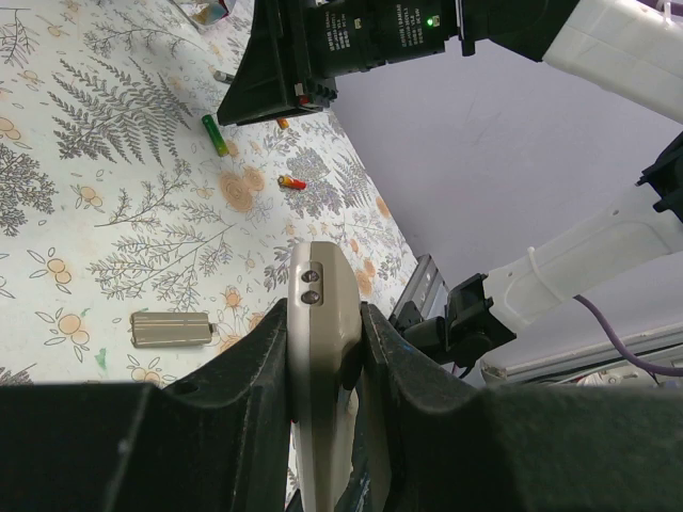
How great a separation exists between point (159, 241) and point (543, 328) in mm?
719

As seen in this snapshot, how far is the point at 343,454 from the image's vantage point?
0.15 meters

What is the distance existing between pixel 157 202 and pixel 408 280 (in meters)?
0.46

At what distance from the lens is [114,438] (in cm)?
3.2

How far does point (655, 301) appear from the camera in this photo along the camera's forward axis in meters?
0.70

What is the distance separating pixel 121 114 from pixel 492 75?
57.0 centimetres

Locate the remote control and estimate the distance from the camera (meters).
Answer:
(318, 280), 0.119 meters

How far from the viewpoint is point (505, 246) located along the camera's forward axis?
2.487 feet

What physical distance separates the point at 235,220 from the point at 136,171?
10.0 cm

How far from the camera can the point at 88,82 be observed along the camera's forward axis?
1.051 feet

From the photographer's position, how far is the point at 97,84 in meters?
0.33

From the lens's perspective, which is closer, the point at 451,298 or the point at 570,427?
the point at 570,427

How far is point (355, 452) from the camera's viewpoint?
403 mm

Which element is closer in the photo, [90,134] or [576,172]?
[90,134]

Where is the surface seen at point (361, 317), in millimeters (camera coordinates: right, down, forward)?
(8, 17, 124)

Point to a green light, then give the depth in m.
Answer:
(430, 20), 0.306 m

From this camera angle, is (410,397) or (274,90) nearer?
(410,397)

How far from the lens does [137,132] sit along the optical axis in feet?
1.12

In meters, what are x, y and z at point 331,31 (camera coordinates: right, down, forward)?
(-0.001, -0.178, 0.323)
